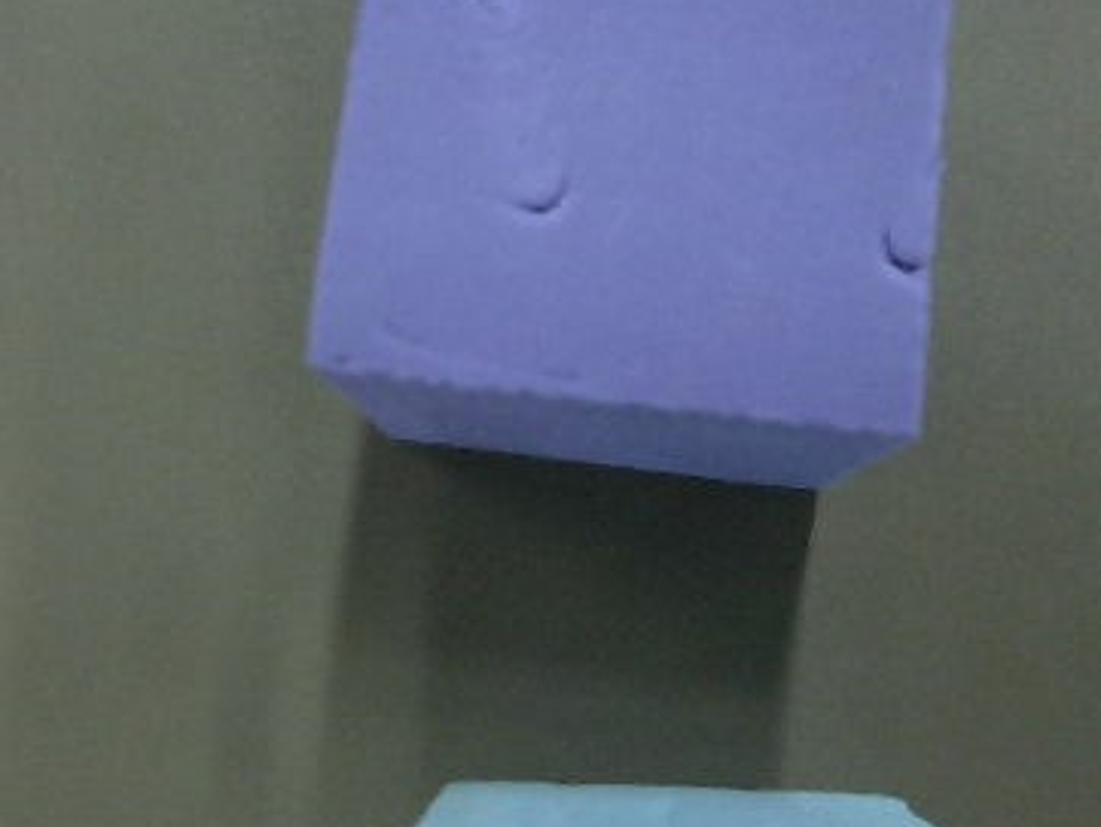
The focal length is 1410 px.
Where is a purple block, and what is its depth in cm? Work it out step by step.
Pixel: (635, 148)
Endpoints: (343, 126), (937, 189)
Apparent span = √((937 − 343)² + (189 − 126)²) = 597 px
True span ≈ 6.0 cm
Distance = focal length × true span ÷ apparent span = 1410 × 6.0 ÷ 597 = 14.2 cm
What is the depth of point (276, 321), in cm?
20.5
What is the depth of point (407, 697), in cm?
19.5
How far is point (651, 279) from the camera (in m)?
0.141
